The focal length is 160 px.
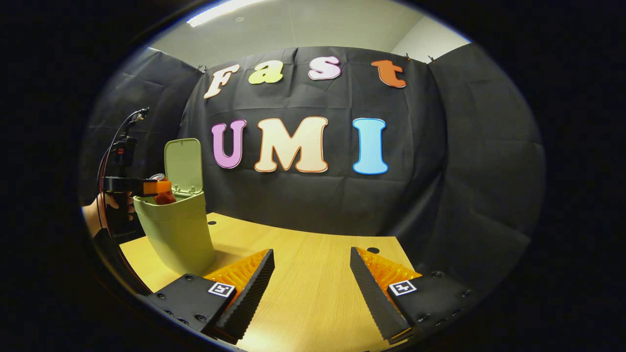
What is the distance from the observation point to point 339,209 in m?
0.738

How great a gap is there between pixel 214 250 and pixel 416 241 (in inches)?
41.18

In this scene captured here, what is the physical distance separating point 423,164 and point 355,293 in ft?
2.337

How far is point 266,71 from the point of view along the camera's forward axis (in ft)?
2.465

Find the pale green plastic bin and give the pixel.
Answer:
(178,230)

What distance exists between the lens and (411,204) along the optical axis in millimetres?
692

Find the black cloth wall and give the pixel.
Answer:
(464, 195)

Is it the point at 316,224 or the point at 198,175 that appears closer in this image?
the point at 198,175

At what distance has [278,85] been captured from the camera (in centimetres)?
74.3

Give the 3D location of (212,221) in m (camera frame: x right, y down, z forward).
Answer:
(-0.573, 0.269, 0.730)

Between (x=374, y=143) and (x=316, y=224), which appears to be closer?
(x=374, y=143)

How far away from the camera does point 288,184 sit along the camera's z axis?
768mm

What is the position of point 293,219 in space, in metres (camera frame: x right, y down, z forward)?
(-0.102, 0.235, 0.786)

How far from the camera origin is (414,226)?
0.691m

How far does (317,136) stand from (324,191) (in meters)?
0.309

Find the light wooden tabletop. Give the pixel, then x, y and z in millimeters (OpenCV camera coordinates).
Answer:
(313,274), at (2, 362, 437)

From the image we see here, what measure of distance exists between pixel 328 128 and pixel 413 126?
44.5 cm

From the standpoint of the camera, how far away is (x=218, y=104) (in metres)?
0.808

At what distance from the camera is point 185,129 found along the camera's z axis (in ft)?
2.868

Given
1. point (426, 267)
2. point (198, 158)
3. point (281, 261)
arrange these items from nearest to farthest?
point (198, 158) < point (281, 261) < point (426, 267)
